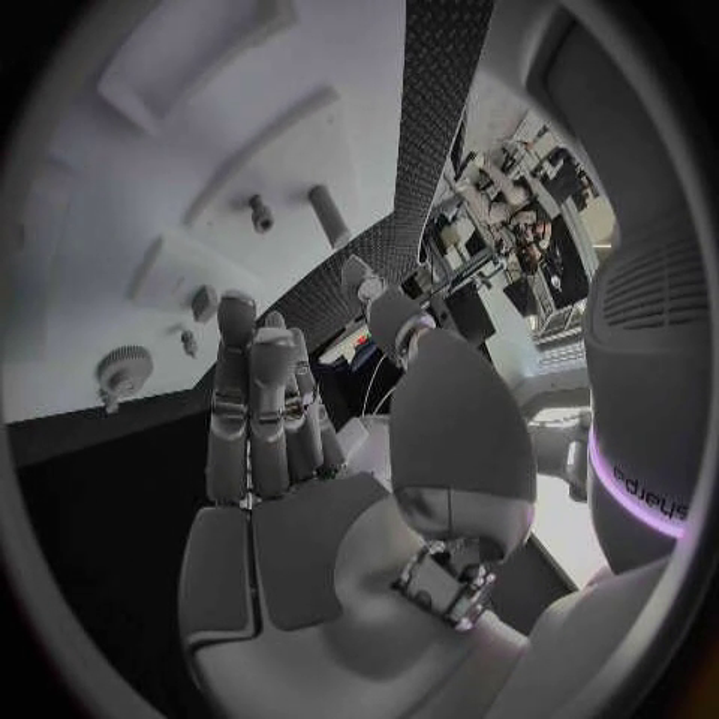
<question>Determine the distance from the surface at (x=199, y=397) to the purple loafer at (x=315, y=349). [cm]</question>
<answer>This photo doesn't show any purple loafer.</answer>
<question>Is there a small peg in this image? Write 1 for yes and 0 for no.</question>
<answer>1</answer>
